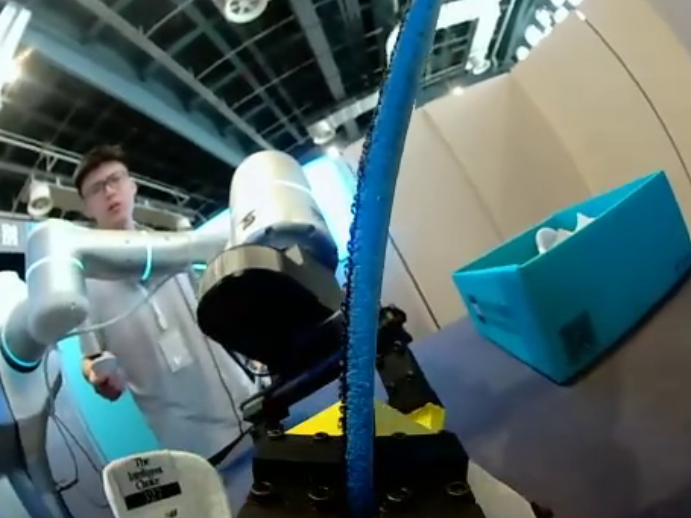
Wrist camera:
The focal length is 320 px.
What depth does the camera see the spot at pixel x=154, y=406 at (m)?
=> Approx. 0.656 metres
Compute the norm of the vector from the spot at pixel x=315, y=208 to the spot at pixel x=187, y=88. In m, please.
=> Approx. 5.378 metres
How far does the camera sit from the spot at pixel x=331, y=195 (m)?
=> Approx. 1.913 metres
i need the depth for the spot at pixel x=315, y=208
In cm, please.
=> Approx. 29.6 centimetres
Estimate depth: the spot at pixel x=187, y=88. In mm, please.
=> Approx. 4182 millimetres
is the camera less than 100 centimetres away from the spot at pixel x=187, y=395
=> Yes
